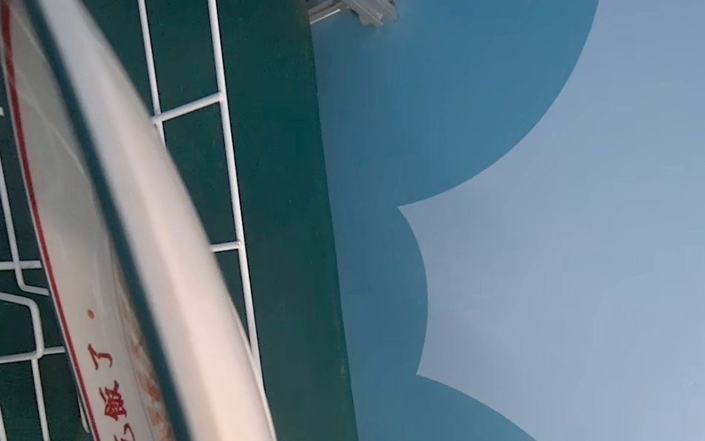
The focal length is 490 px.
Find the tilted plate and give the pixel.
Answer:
[140,345]

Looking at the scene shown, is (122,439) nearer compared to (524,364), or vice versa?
(122,439)

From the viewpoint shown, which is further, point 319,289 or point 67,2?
point 319,289

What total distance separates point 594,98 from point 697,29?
0.093 metres

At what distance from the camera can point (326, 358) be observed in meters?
0.591

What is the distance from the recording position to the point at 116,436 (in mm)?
133

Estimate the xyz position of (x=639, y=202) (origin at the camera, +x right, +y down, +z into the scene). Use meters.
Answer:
(0.298, -0.010, 0.563)

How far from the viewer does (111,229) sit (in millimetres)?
68

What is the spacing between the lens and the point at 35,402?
26.9cm

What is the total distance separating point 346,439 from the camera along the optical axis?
2.019 feet

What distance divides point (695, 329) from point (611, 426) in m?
0.133

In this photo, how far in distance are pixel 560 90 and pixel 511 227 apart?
0.144 m

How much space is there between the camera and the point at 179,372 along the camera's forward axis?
0.062 metres

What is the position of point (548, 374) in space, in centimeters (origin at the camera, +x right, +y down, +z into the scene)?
(23.6, 17.9, 59.9)

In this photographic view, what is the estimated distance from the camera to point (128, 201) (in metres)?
0.067

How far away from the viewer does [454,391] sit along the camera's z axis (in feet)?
2.109

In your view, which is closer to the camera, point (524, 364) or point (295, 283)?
point (295, 283)

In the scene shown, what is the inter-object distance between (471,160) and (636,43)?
182 millimetres
